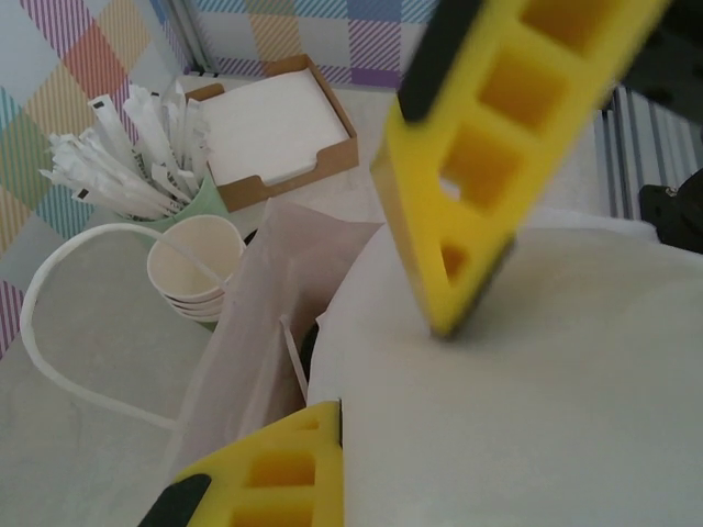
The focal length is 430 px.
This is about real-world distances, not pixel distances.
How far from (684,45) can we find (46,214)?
65.5cm

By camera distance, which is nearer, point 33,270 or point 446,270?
point 446,270

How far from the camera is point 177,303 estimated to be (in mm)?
391

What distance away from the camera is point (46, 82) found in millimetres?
530

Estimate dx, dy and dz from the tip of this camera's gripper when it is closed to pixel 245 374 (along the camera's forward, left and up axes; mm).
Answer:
(184, 65, -36)

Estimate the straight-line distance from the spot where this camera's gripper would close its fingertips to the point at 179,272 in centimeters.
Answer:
35.1

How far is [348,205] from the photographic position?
1.973 feet

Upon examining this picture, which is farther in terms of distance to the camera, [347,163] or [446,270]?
[347,163]

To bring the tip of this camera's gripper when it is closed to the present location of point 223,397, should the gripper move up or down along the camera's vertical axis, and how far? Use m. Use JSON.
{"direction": "down", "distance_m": 0.043}

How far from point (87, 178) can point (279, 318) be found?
8.33 inches

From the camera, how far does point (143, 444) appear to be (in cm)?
46.3

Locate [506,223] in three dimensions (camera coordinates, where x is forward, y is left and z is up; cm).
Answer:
(6.6, -2.5, 0.6)

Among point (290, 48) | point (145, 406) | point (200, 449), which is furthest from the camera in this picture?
point (290, 48)

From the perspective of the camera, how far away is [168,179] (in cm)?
43.9

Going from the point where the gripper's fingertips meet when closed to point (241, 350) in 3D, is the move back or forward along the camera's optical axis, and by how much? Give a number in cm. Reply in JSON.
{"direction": "forward", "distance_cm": 17.2}

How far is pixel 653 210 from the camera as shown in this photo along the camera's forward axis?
551 mm

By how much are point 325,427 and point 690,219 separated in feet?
1.725

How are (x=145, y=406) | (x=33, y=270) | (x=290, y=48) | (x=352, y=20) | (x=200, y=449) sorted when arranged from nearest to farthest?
1. (x=200, y=449)
2. (x=145, y=406)
3. (x=33, y=270)
4. (x=352, y=20)
5. (x=290, y=48)

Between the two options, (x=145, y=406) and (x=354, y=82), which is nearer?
(x=145, y=406)

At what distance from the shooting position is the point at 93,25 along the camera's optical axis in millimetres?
587

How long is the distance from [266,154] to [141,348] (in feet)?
0.995

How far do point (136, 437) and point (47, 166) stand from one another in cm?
35.9

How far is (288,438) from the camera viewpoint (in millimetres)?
74

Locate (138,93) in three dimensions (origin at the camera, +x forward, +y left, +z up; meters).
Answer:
(0.410, 0.198, 0.164)

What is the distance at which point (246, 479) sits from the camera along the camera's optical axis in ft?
0.217

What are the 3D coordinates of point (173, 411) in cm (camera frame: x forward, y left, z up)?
(47.8, 19.2, -16.3)

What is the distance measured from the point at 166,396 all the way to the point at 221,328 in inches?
11.91
